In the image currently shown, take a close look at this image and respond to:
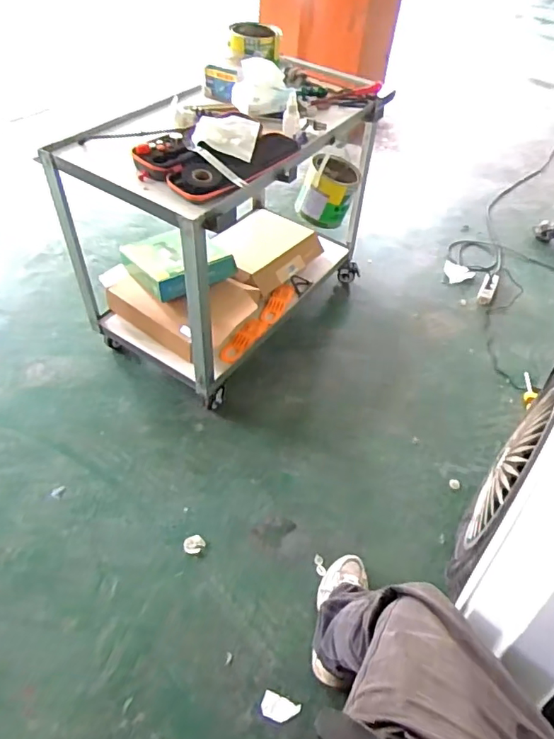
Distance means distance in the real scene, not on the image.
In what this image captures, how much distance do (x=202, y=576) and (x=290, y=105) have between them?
3.987 feet

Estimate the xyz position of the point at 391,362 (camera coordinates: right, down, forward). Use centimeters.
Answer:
(39.3, -2.6, 173.6)

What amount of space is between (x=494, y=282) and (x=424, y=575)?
126.8cm

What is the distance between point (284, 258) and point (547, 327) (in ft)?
3.550

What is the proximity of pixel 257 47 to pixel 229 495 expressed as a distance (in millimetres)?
1297

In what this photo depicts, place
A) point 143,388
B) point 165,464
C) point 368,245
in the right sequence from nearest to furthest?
point 165,464 → point 143,388 → point 368,245

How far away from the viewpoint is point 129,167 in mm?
1220

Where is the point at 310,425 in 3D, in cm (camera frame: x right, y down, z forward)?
(11.2, 18.7, 170.9)

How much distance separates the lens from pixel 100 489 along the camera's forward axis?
1527 millimetres

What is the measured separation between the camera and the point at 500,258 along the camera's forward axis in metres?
2.262

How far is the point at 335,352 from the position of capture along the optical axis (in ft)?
5.863

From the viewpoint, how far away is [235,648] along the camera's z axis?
1192 millimetres

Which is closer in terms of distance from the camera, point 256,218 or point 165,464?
point 165,464

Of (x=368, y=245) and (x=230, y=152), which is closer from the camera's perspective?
(x=230, y=152)

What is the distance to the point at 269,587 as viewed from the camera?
131.1cm

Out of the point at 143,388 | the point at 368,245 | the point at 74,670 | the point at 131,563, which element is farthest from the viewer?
the point at 368,245

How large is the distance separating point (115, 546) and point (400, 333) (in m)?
1.089

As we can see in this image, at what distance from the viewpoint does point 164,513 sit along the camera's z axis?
1.445 meters

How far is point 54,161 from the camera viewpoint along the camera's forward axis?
123.0cm

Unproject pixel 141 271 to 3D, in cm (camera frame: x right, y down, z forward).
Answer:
(-42.7, -30.9, 161.7)

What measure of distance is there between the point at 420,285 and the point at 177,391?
1203 mm

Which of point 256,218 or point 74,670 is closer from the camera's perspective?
point 74,670

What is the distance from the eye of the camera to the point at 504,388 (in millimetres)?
1775
